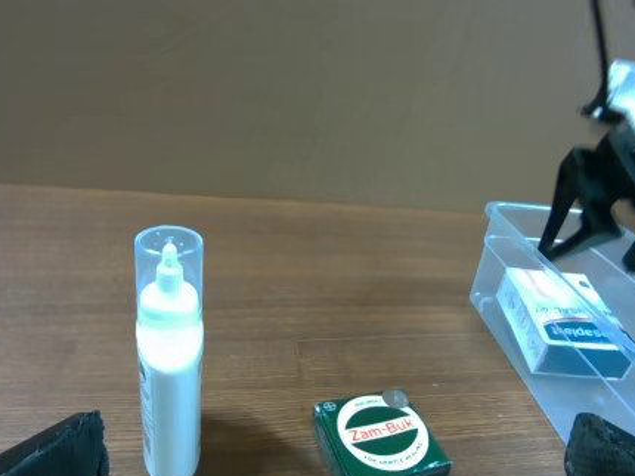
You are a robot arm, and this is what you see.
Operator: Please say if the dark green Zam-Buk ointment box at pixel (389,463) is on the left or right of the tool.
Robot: Right.
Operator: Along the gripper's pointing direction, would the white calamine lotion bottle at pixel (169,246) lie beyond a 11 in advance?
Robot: No.
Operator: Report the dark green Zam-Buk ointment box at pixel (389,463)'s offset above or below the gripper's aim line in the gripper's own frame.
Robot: Down 5.7 in.
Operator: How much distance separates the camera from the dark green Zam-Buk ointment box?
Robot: About 10.6 in.
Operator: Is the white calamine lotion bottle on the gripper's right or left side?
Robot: Left.
